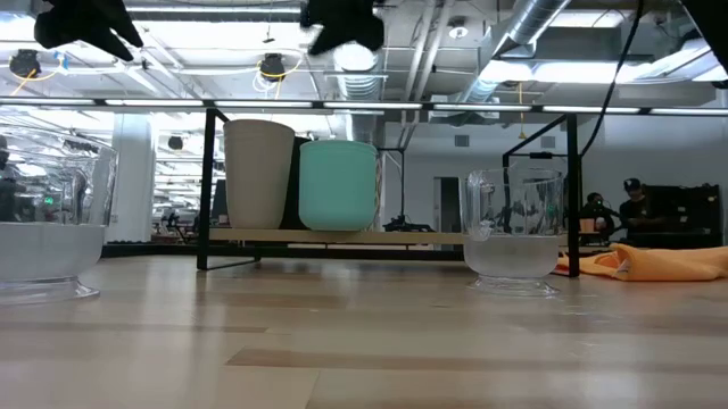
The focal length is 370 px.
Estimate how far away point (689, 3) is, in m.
0.395
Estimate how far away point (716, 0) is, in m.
0.372
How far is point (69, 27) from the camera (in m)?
0.451
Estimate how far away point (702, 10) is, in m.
0.387
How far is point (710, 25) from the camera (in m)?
0.387
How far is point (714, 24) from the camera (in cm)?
38.3
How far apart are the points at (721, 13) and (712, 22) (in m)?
0.012
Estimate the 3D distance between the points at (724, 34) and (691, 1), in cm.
4.9
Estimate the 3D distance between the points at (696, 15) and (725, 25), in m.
0.030
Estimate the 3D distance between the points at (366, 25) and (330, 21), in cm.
3.9
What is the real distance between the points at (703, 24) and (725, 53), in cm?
3.8
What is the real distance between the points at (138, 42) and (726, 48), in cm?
66.4
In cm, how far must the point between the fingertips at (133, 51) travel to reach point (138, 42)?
1.8
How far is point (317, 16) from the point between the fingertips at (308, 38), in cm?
3.2
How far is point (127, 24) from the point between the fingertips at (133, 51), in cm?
3.3
